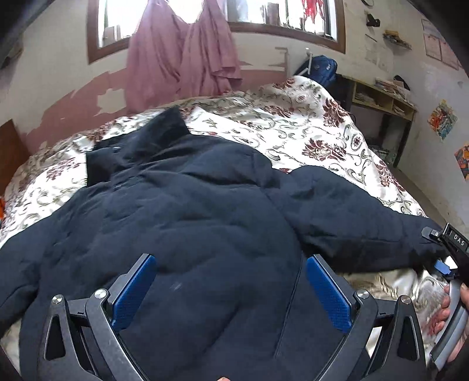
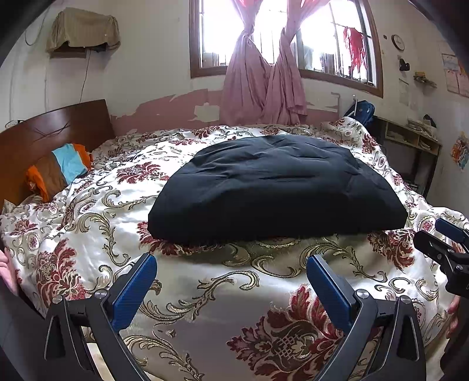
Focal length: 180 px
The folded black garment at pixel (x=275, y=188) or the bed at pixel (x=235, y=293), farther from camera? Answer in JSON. {"estimate": "folded black garment"}
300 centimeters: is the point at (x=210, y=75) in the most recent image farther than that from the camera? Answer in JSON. {"estimate": false}
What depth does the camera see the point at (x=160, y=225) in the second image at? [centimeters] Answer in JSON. {"estimate_cm": 26.8}
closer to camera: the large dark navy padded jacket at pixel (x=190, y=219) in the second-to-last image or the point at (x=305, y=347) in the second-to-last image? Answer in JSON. {"estimate": "point at (x=305, y=347) in the second-to-last image"}
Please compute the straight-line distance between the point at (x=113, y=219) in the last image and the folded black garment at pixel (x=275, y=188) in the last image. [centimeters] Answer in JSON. {"estimate_cm": 34.6}
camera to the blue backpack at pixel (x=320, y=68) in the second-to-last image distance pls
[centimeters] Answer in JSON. {"estimate_cm": 72.6}
